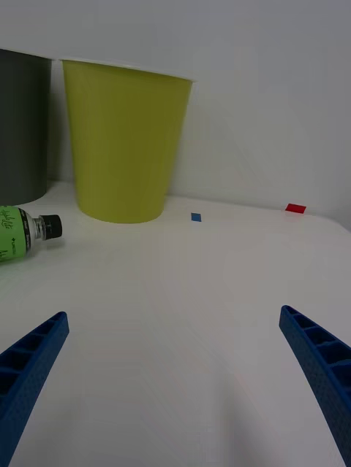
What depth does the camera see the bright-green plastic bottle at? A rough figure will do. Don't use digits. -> Thirty-three centimetres
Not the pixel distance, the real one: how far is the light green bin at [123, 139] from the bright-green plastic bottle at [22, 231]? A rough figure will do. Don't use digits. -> Nineteen centimetres
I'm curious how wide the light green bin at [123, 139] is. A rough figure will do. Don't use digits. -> Seventeen centimetres
